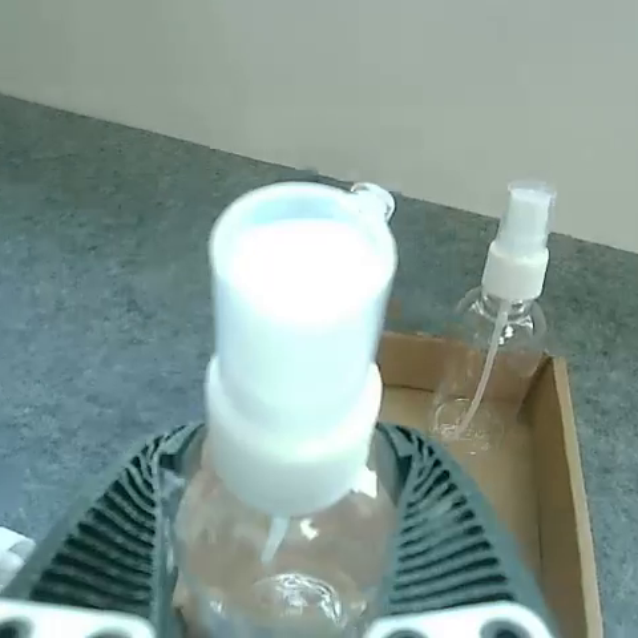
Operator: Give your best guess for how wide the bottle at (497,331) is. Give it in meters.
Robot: Roughly 0.037 meters.
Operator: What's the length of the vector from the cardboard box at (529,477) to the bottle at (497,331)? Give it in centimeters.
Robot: I'd say 9.3 centimeters.
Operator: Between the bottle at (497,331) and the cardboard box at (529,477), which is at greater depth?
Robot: The cardboard box is more distant.
